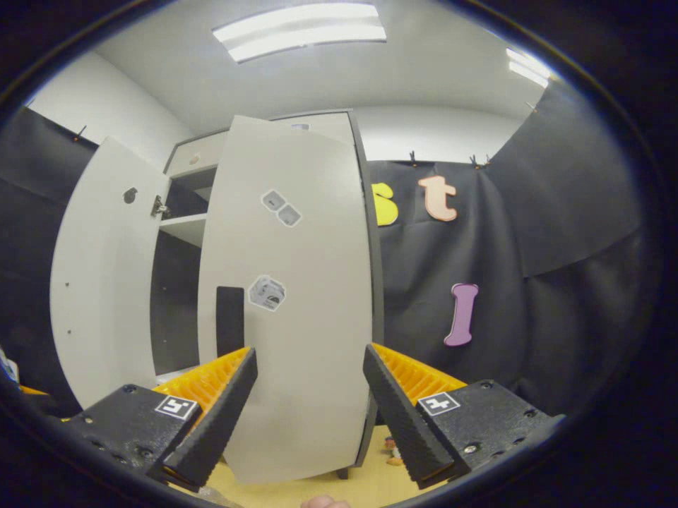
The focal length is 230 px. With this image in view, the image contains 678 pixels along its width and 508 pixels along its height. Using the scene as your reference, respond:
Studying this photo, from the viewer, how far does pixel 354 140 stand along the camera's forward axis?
1.482 feet

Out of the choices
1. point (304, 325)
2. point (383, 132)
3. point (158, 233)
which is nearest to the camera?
point (304, 325)

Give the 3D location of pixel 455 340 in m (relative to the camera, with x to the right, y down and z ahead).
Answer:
(0.491, 0.388, 0.781)

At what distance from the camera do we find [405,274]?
0.872m

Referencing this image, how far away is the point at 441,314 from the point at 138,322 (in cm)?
98.2

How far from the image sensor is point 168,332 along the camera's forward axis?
42.9 cm

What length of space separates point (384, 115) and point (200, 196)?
133.5 cm

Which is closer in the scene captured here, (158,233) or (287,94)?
(158,233)

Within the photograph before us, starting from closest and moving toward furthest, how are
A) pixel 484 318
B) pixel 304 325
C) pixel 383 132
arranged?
pixel 304 325 < pixel 484 318 < pixel 383 132

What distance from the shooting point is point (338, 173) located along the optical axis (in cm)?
40.0

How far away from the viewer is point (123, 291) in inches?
11.70

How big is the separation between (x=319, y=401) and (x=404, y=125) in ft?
5.186

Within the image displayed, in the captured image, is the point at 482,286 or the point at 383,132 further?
the point at 383,132

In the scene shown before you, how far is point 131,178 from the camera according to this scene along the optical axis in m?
0.306

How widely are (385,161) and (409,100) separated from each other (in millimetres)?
963

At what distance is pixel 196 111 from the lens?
146.6 centimetres

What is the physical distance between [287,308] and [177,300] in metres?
0.400

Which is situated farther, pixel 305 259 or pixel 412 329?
pixel 412 329

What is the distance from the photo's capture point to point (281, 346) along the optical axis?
0.298 m

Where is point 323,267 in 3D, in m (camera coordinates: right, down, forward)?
(-0.023, 0.023, 0.345)

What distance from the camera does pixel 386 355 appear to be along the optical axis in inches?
5.04

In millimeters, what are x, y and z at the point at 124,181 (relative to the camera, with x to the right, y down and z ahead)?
(-432, -180, 286)

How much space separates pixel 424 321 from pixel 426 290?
0.139m
